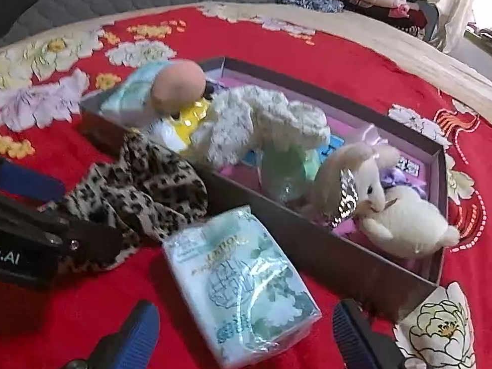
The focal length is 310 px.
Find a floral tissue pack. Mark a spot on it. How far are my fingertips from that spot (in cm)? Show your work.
Where the fingertips would meet: at (250, 308), depth ~ 12.9 cm
Floral tissue pack: at (244, 292), depth ~ 14.2 cm
Ahead = object depth - fingertip depth = 14.2 - 12.9 = 1.3 cm
Right of the fingertips ~ -0.3 cm
Down from the fingertips ~ -0.4 cm
Distance = sqrt(ahead**2 + right**2 + down**2) = sqrt(1.3**2 + (-0.3)**2 + (-0.4)**2) = 1.4 cm
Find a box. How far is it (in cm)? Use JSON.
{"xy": [353, 270], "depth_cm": 16.4}
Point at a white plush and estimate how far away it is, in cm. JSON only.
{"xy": [247, 117], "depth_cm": 17.2}
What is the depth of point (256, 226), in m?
0.165
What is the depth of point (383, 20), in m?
1.368
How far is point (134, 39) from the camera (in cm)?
42.0
